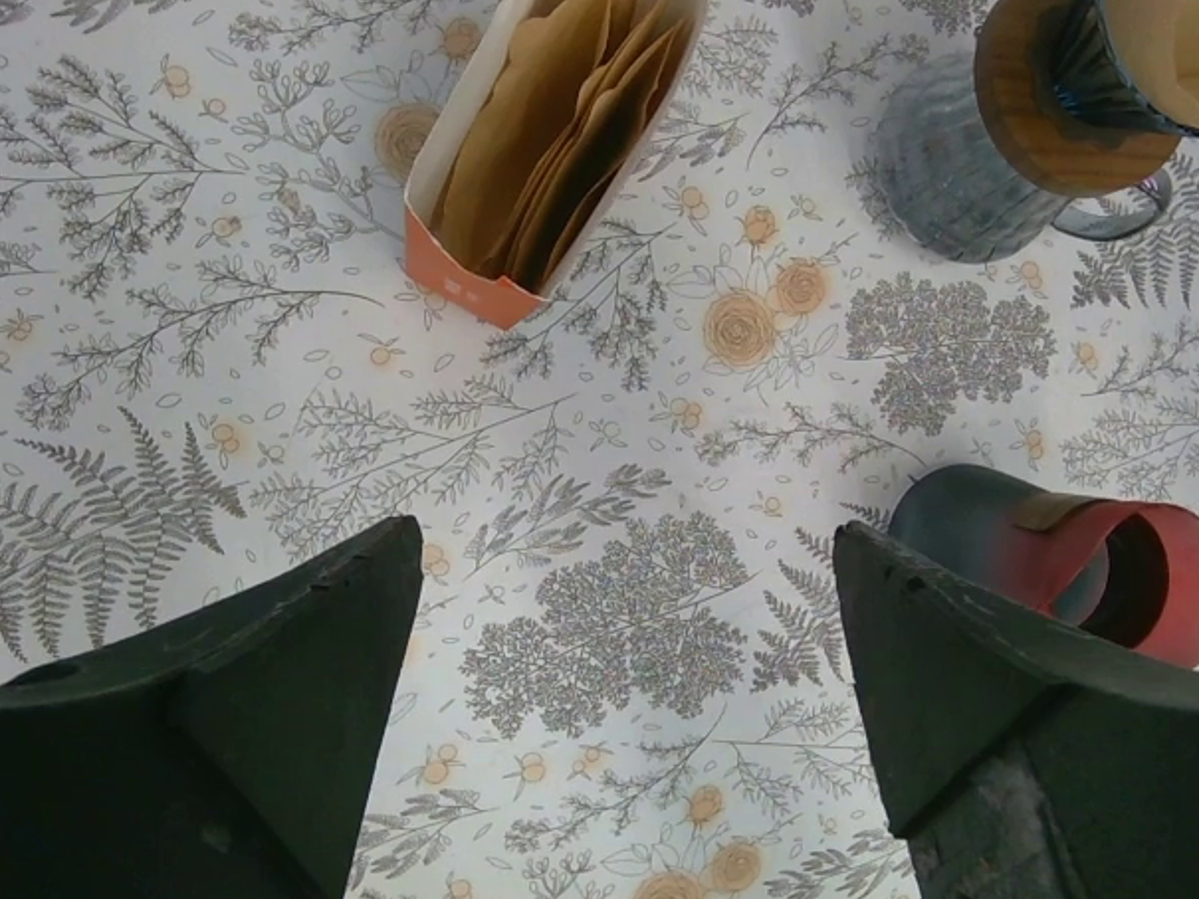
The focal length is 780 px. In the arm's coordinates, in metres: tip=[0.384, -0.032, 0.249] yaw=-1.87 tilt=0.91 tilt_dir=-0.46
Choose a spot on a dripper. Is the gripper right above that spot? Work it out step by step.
Dripper: at (1027, 103)
Where the gripper would land: (527, 487)
Error right in the picture ≈ 0.192 m
Error up in the picture ≈ 0.163 m
Picture right, in the arm's axes = (cos(yaw), sin(yaw)) = (cos(-1.87), sin(-1.87)) = (-0.295, -0.956)
Picture up, in the arm's axes = (-sin(yaw), cos(yaw)) = (0.956, -0.295)
Move = error right × picture right + error up × picture up = 0.192 × (-0.295, -0.956) + 0.163 × (0.956, -0.295) = (0.099, -0.232) m
New position = tip + move = (0.384, -0.032) + (0.099, -0.232) = (0.483, -0.264) m
Length of the move = √(0.099² + (-0.232)²) = 0.252 m
Lined up (within 0.02 m)? 0.252 ≥ 0.02, so no
